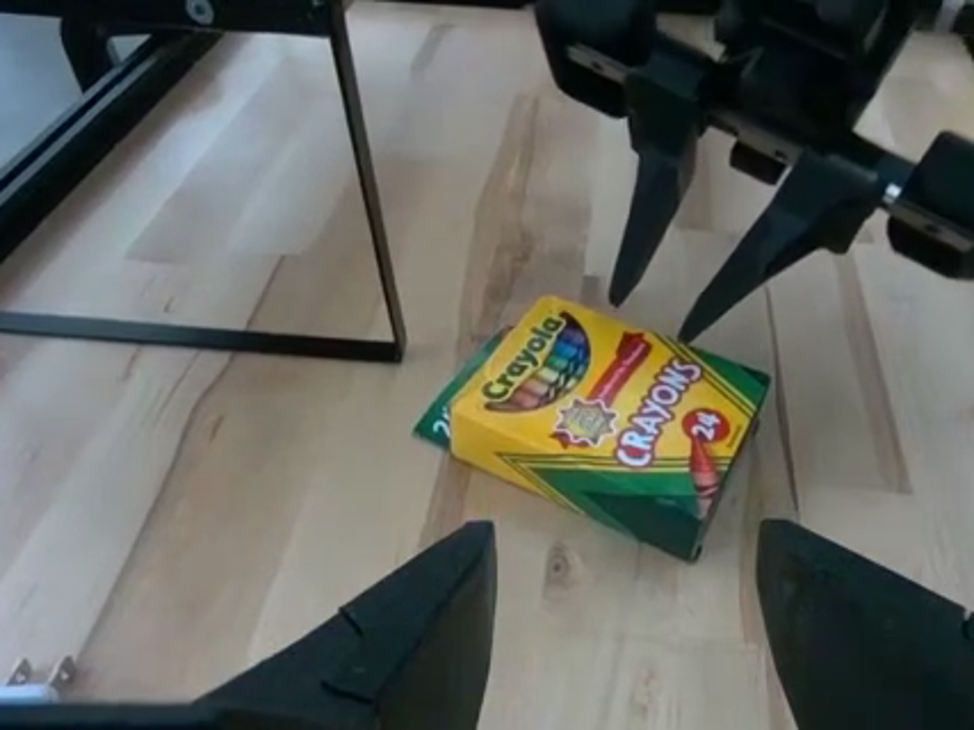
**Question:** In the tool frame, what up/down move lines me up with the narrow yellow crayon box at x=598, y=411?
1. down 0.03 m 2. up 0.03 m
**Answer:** 1

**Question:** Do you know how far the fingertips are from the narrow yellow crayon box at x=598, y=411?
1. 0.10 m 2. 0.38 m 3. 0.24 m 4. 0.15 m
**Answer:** 4

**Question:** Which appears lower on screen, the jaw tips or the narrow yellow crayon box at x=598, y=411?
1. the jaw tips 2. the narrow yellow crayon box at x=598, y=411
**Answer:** 1

